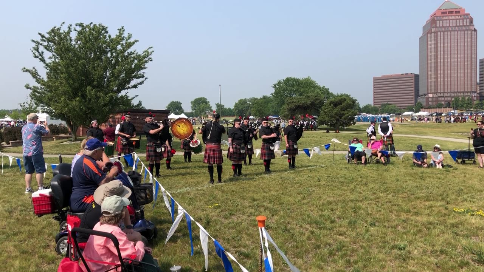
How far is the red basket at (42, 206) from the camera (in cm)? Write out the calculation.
Endpoints: (33, 208), (55, 204)
Actual size ≈ 26.9 cm
Size in pixels = √((55 − 33)² + (208 − 204)²) = 22 px
Focal length ≈ 340 px
Distance = focal length × actual size / size in pixels = 340 × 26.9 / 22 = 415.7 cm
